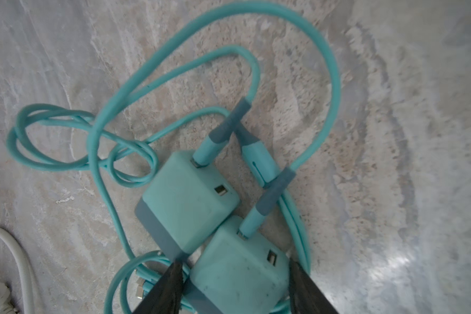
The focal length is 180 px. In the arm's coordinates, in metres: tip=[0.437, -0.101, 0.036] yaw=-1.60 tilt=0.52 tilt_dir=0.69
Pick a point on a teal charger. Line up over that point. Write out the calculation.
Teal charger: pixel (237, 272)
Going straight down, the gripper lands at: (232, 273)
Error right in the image ≈ 0.006 m
Error up in the image ≈ 0.008 m
Image right, in the arm's axes = (cos(yaw), sin(yaw)) = (cos(-1.60), sin(-1.60)) = (-0.029, -1.000)
Image up, in the arm's axes = (-sin(yaw), cos(yaw)) = (1.000, -0.029)
Move = error right × image right + error up × image up = 0.006 × (-0.029, -1.000) + 0.008 × (1.000, -0.029) = (0.008, -0.006) m
New position = tip + move = (0.437, -0.101) + (0.008, -0.006) = (0.445, -0.107) m
Length of the move = √(0.008² + (-0.006)²) = 0.010 m
Lined up before moving (within 0.02 m)? 0.010 < 0.02, so yes
